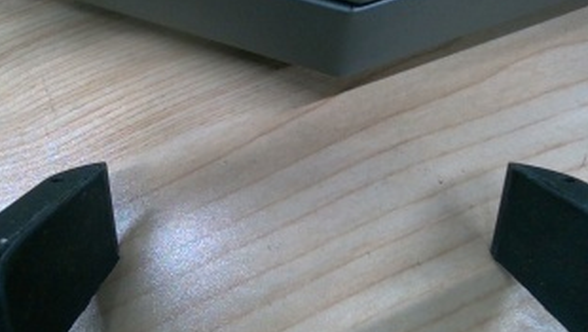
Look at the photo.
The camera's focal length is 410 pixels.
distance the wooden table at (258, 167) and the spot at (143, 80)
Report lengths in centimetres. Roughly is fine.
approximately 6 centimetres
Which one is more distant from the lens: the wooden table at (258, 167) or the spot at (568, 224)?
the wooden table at (258, 167)
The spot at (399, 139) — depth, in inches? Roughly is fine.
approximately 6 inches
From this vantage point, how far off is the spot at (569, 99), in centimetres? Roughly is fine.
approximately 17 centimetres
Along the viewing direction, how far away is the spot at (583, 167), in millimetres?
approximately 154 millimetres
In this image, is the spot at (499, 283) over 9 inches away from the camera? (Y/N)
N
